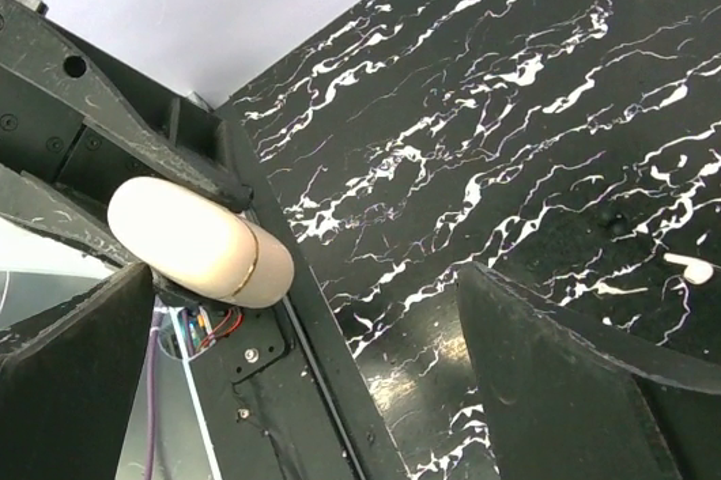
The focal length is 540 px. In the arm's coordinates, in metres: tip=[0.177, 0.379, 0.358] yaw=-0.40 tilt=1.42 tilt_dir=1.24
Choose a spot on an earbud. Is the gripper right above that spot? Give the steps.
Earbud: at (699, 271)
Where the gripper would land: (301, 270)
Gap right in the image ≈ 0.163 m
Gap up in the image ≈ 0.096 m
Image right, in the arm's axes = (cos(yaw), sin(yaw)) = (cos(-0.40), sin(-0.40)) = (0.921, -0.389)
Image up, in the arm's axes = (-sin(yaw), cos(yaw)) = (0.389, 0.921)
Move = gap right × image right + gap up × image up = 0.163 × (0.921, -0.389) + 0.096 × (0.389, 0.921) = (0.187, 0.025) m
New position = tip + move = (0.177, 0.379) + (0.187, 0.025) = (0.364, 0.404) m
Distance to move = √(0.187² + 0.025²) = 0.189 m
Lined up (within 0.02 m)? 0.189 ≥ 0.02, so no
